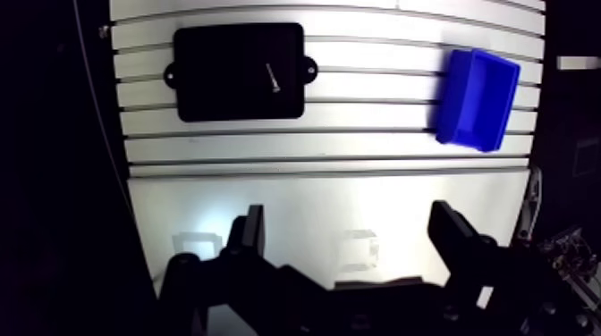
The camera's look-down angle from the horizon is 70 deg.
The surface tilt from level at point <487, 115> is 80 deg.
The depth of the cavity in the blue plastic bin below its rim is 72 millimeters.
